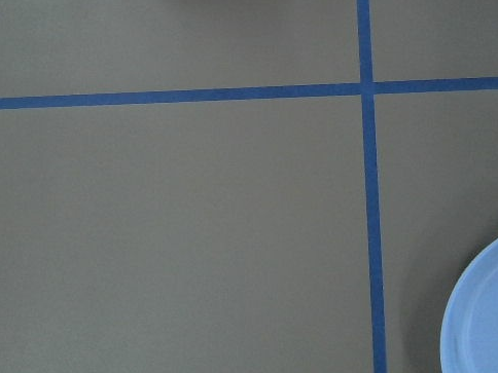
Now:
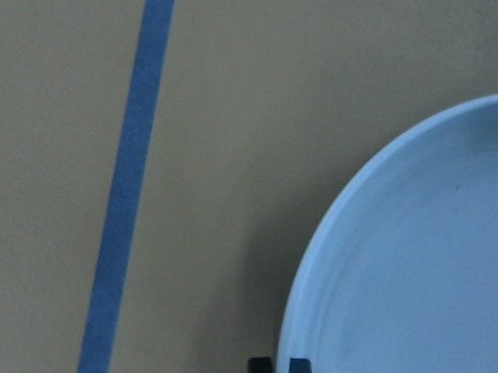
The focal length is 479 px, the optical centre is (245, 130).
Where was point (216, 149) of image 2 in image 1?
[409, 245]
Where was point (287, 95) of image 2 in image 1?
[437, 214]
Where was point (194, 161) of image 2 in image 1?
[401, 252]
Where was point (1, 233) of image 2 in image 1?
[326, 294]
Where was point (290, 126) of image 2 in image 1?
[442, 229]
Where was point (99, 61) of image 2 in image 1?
[350, 215]
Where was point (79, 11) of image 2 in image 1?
[337, 196]
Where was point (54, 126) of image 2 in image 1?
[338, 247]
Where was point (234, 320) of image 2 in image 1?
[432, 320]
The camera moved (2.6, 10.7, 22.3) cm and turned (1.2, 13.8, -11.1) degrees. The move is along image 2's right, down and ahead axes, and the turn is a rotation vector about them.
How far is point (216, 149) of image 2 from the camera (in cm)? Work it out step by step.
In image 1: (409, 245)
Lens distortion: small
Without the rotation = (409, 245) rotated by (-1.2, -13.8, 11.1) degrees = (264, 268)
Parallax in y = 268 − 149 = 119 px
Pixels from centre = 268 − 130 = 138 px
Depth = (focal length × move down − pixels from centre × move ahead) ÷ parallax = (479 × 10.7 − 138 × 22.3) ÷ 119 = (5125.3 − 3077.4) ÷ 119 = 2047.9 ÷ 119 = 17.2 cm
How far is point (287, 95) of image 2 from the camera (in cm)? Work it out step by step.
In image 1: (437, 214)
Lens distortion: small
Without the rotation = (437, 214) rotated by (-1.2, -13.8, 11.1) degrees = (295, 242)
Parallax in y = 242 − 95 = 147 px
Pixels from centre = 242 − 130 = 112 px
Depth = (focal length × move down − pixels from centre × move ahead) ÷ parallax = (479 × 10.7 − 112 × 22.3) ÷ 147 = (5125.3 − 2497.6) ÷ 147 = 2627.7 ÷ 147 = 17.9 cm
